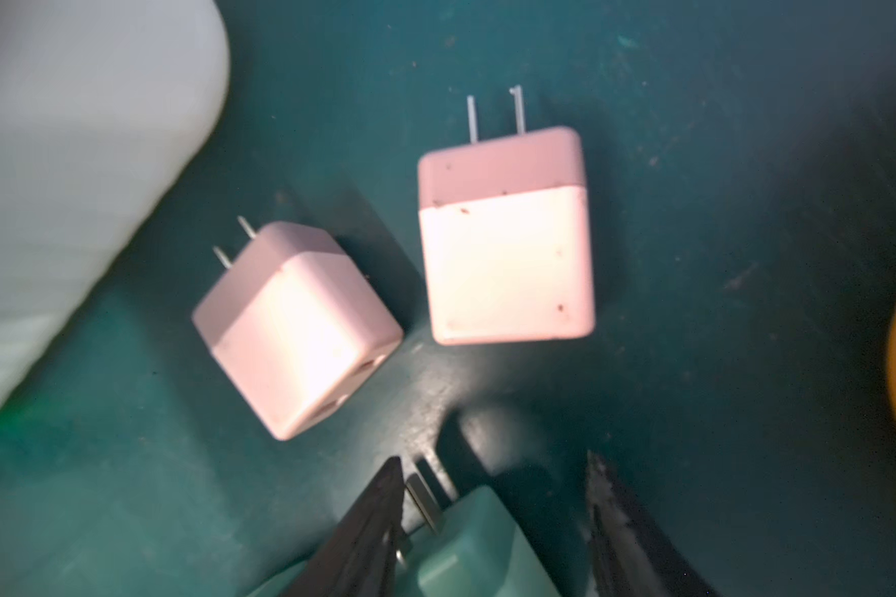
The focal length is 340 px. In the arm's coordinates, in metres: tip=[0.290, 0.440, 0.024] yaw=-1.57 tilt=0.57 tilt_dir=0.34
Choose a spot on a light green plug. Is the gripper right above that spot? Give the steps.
Light green plug: pixel (475, 559)
Spot straight below the gripper: (509, 472)
Error right in the picture ≈ -0.004 m
Error up in the picture ≈ -0.009 m
Picture right, in the arm's axes = (cos(yaw), sin(yaw)) = (cos(-1.57), sin(-1.57)) = (0.001, -1.000)
Picture up, in the arm's axes = (-sin(yaw), cos(yaw)) = (1.000, 0.001)
Move = error right × picture right + error up × picture up = -0.004 × (0.001, -1.000) + (-0.009) × (1.000, 0.001) = (-0.009, 0.004) m
Target = tip + move = (0.290, 0.440) + (-0.009, 0.004) = (0.281, 0.444) m
Length of the move = √((-0.009)² + 0.004²) = 0.010 m
Lined up (within 0.02 m)? 0.010 < 0.02, so yes
